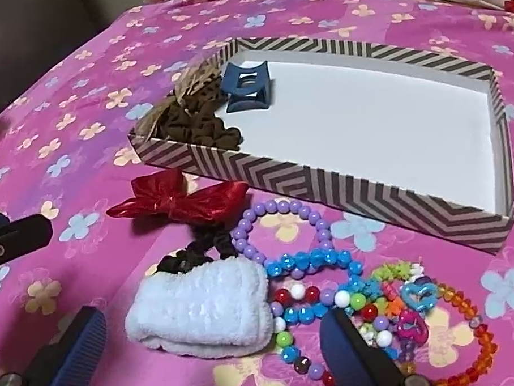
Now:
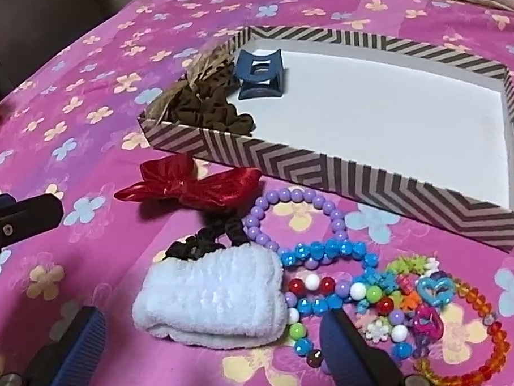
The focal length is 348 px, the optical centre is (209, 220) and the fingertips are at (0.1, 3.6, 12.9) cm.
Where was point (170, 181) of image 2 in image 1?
[160, 196]
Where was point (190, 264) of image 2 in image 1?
[179, 278]
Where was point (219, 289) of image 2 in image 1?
[206, 302]
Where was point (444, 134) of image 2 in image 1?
[429, 139]
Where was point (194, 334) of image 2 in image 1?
[185, 344]
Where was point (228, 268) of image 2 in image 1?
[214, 281]
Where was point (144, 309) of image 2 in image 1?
[135, 322]
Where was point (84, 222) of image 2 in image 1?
[78, 238]
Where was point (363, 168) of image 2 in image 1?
[345, 178]
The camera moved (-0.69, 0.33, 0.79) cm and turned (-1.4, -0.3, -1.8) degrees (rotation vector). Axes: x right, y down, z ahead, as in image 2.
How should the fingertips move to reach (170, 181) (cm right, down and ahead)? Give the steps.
Match in image 1: (160, 196)
Lens distortion: small
With the camera's turn undone = (160, 196) rotated by (1.4, 0.3, 1.8) degrees = (163, 186)
Parallax in x = 163 - 170 = -7 px, too small to triangulate
Depth ~ 25.9 cm
Right of the camera = (x - centre x) * depth / focal length = (170 - 209) * 25.9 / 348 = -2.9 cm
Down from the camera = (y - centre y) * depth / focal length = (181 - 220) * 25.9 / 348 = -2.9 cm
Offset = (right, down, depth) - fingertips = (-2.9, -2.9, 25.9) - (0.1, 3.6, 12.9) = (-3.0, -6.5, 13.0) cm
Between the fingers? no
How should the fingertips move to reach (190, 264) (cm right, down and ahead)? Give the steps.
Match in image 1: (179, 278)
Lens distortion: small
With the camera's turn undone = (179, 278) rotated by (1.4, 0.3, 1.8) degrees = (179, 268)
Parallax in x = 179 - 190 = -11 px
Pixels from centre = 179 - 209 = -30 px
Depth = (focal length * move right - pixels from centre * move ahead) / parallax = (348 * (-0.69) - (-30) * 0.79) / (-11) = (-240.12 - (-23.7)) / (-11) = -216.42 / (-11) = 19.7 cm
Right of the camera = (x - centre x) * depth / focal length = (190 - 209) * 19.7 / 348 = -1.1 cm
Down from the camera = (y - centre y) * depth / focal length = (264 - 220) * 19.7 / 348 = 2.5 cm
Offset = (right, down, depth) - fingertips = (-1.1, 2.5, 19.7) - (0.1, 3.6, 12.9) = (-1.2, -1.1, 6.8) cm
Between the fingers? no
